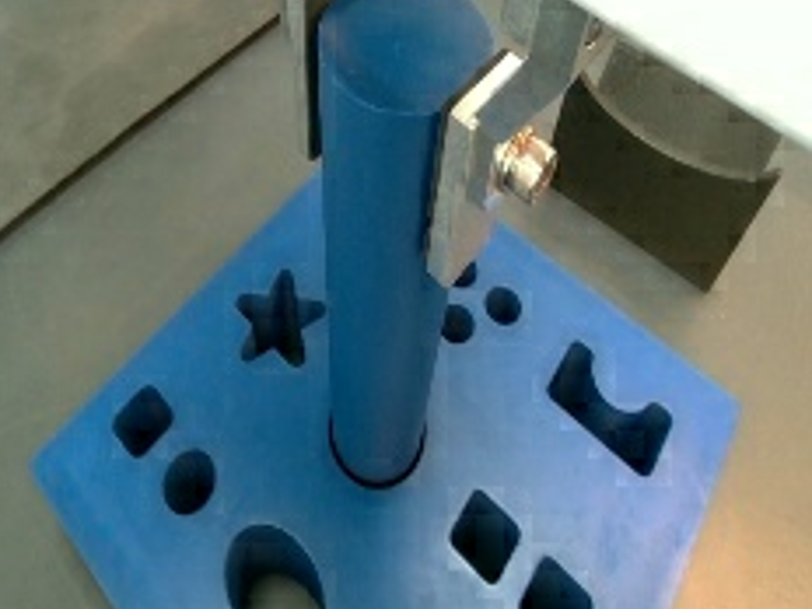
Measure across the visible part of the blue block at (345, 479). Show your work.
True span ≈ 24.9 cm
Edges: (101, 392), (668, 595)
Apparent span = √((668 - 101)² + (595 - 392)²) = 602 px
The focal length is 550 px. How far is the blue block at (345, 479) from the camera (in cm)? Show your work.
Depth = focal length × true span / apparent span = 550 × 24.9 / 602 = 22.7 cm
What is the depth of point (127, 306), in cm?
33.9
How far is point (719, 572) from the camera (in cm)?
26.4
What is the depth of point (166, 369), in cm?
25.9
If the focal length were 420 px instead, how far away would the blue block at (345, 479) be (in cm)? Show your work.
Depth = focal length × true span / apparent span = 420 × 24.9 / 602 = 17.4 cm
